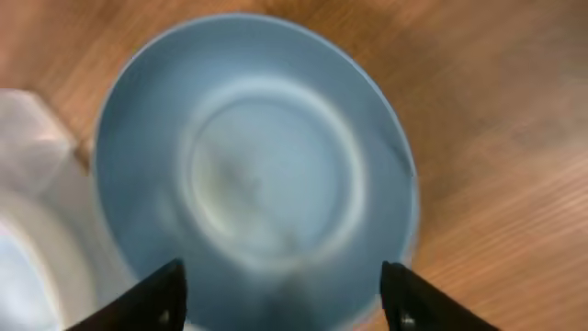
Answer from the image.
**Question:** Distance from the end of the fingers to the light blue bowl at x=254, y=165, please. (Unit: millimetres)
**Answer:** 130 millimetres

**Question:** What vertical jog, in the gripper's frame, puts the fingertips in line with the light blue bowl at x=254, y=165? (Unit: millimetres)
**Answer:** down: 20 millimetres

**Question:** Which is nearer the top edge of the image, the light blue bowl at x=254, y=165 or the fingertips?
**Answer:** the light blue bowl at x=254, y=165

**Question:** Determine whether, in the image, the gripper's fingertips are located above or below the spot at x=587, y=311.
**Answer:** above

